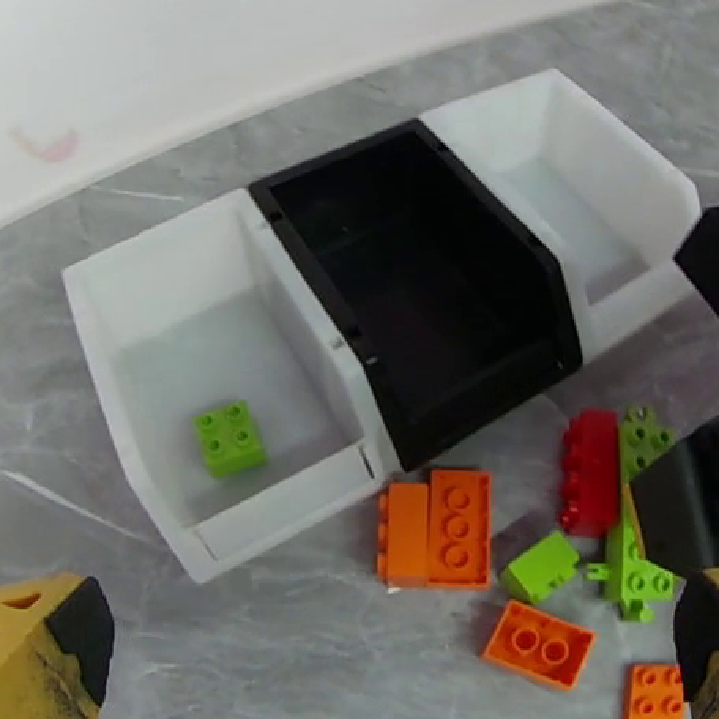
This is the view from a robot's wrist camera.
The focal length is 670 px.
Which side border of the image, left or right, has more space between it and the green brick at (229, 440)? Right
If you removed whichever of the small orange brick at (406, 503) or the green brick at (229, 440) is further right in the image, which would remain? The green brick
